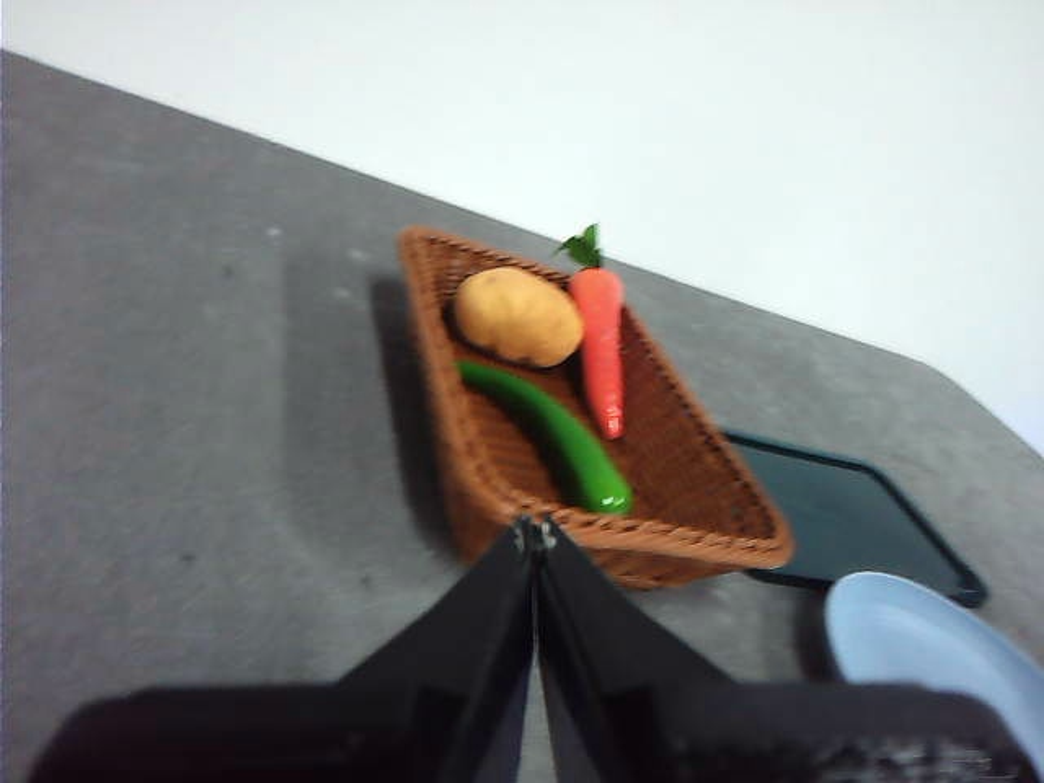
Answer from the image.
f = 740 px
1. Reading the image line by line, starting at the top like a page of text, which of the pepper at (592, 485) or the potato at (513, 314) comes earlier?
The potato.
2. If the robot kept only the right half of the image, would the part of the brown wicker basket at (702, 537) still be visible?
Yes.
